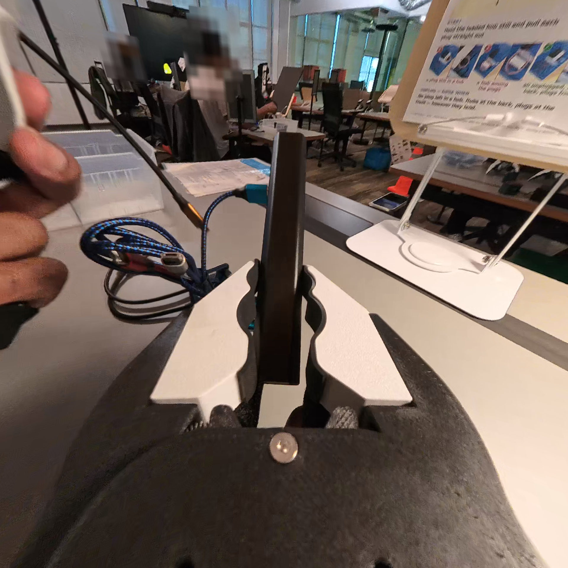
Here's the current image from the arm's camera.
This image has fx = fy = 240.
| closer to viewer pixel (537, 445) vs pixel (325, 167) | pixel (537, 445) |
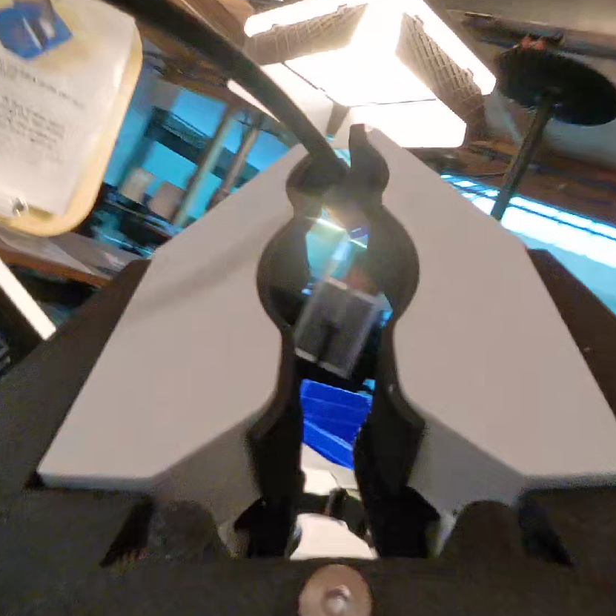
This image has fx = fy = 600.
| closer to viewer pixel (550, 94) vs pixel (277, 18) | pixel (277, 18) |
